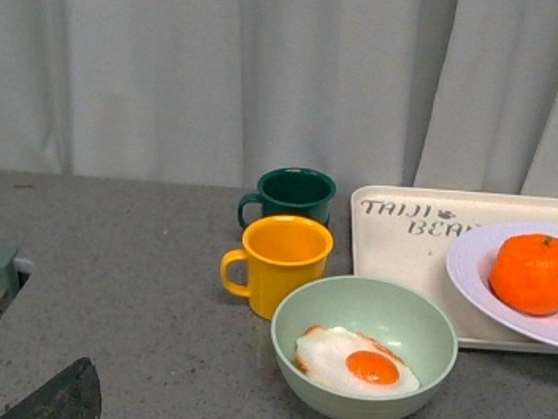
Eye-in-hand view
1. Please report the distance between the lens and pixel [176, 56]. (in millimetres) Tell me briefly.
About 695 mm.
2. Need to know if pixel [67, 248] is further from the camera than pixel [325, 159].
nope
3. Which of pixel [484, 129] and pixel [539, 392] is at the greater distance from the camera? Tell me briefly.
I think pixel [484, 129].
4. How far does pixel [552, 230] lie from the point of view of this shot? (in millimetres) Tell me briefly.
Around 661 mm.
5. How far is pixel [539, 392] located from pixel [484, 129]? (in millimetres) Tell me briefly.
Around 322 mm.
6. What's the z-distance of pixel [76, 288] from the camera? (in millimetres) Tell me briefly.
Estimated at 582 mm.
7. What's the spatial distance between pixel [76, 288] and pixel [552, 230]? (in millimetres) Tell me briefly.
Around 484 mm, point to point.
